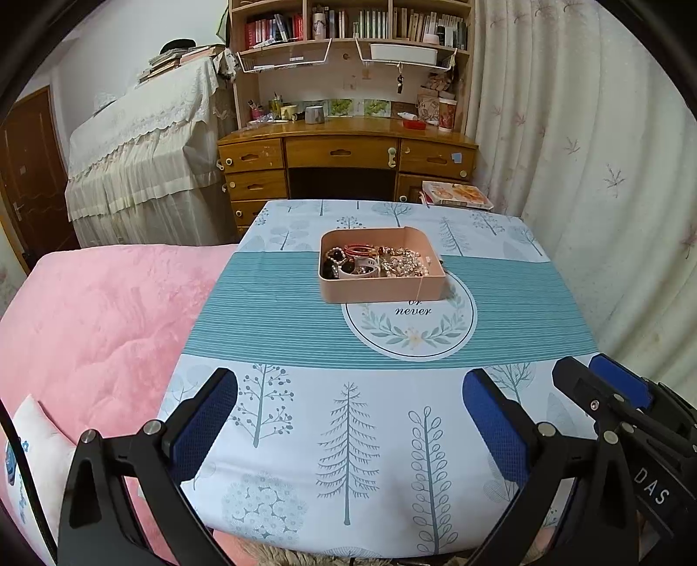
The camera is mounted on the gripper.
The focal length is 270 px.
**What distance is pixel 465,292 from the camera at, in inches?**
around 15.7 in

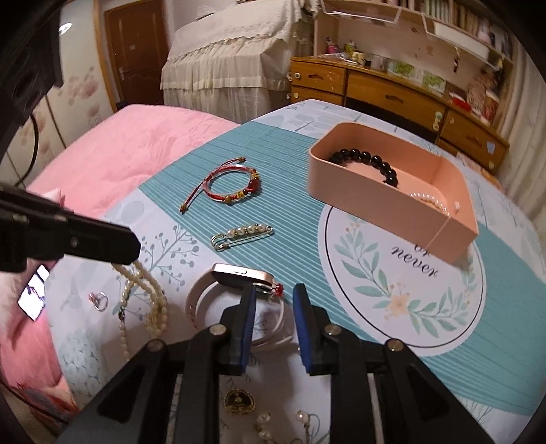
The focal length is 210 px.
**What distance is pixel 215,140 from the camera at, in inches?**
around 11.8 in

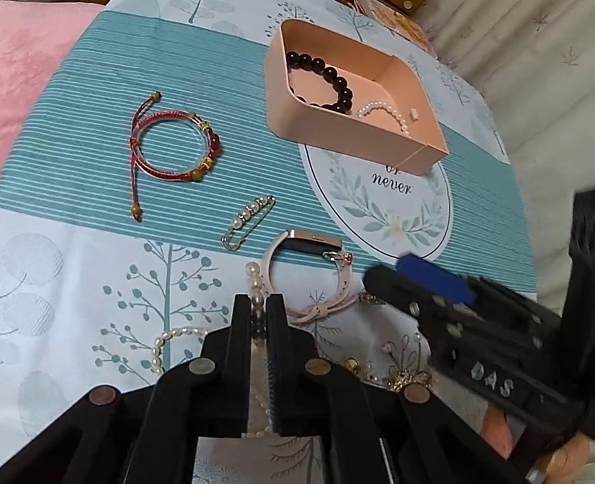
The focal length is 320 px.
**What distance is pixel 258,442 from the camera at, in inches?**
around 7.0 in

